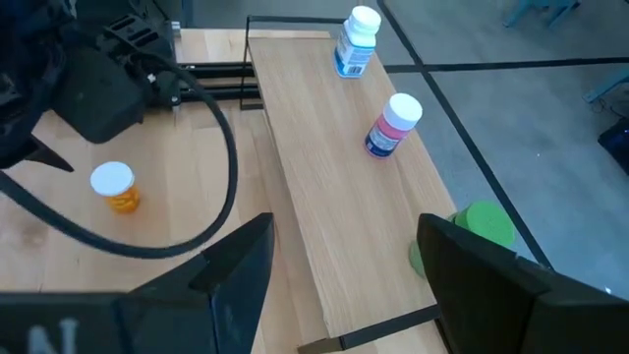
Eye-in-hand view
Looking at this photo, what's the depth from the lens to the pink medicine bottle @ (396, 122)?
I'd say 34.5 centimeters.

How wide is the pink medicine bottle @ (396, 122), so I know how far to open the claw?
Probably around 3.7 centimeters.

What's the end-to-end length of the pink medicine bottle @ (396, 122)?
Roughly 8.0 centimeters at its longest.

